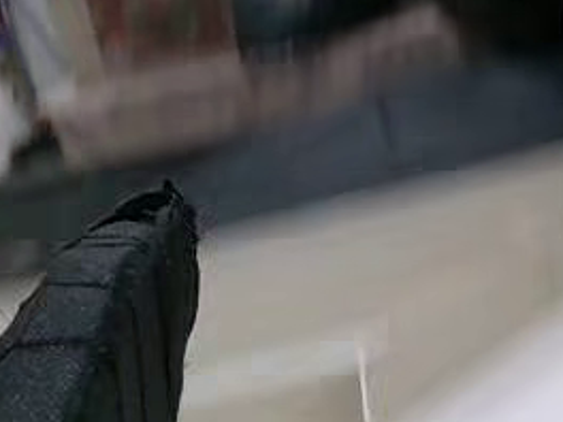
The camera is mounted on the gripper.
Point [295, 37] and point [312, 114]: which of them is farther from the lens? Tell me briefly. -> Between point [295, 37] and point [312, 114], the object deeper in the scene is point [295, 37].
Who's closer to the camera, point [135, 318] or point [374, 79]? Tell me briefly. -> Between point [135, 318] and point [374, 79], the one more in the foreground is point [135, 318].
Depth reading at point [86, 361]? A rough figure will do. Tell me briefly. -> The estimated depth of point [86, 361] from the camera is 3 in.
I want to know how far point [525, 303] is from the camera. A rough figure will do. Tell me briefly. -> Point [525, 303] has a depth from the camera of 12 in.
